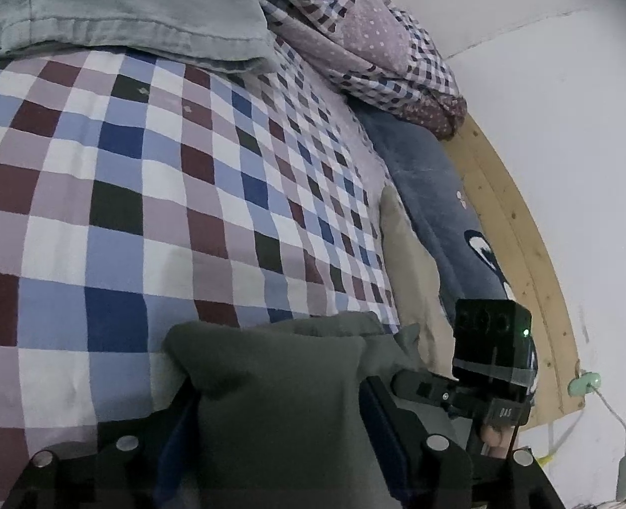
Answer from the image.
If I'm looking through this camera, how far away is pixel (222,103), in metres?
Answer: 0.216 m
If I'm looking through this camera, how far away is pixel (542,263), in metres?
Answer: 0.814 m
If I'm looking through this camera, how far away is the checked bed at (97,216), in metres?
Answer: 0.099 m
